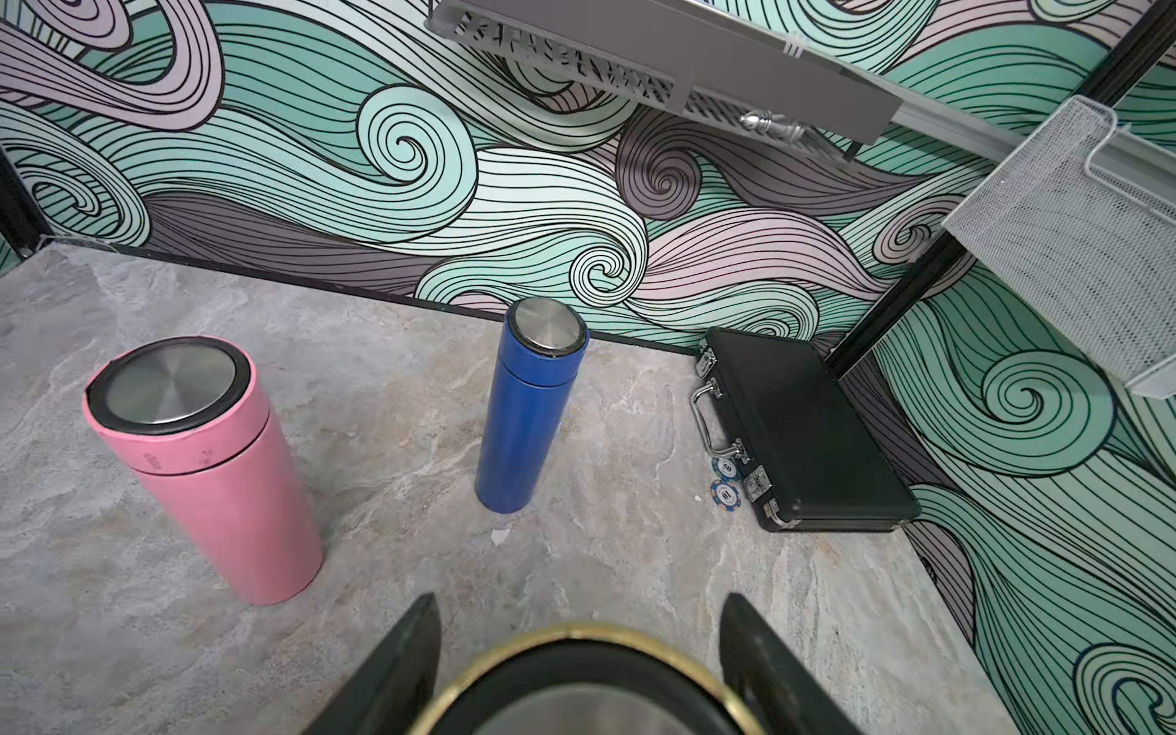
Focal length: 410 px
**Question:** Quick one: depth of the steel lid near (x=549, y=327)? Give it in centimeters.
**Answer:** 29.9 cm

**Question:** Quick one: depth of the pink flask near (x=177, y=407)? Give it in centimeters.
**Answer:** 19.3 cm

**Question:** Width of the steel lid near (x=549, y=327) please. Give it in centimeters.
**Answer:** 5.8 cm

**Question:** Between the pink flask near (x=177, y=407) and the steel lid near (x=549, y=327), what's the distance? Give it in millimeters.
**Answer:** 202 mm

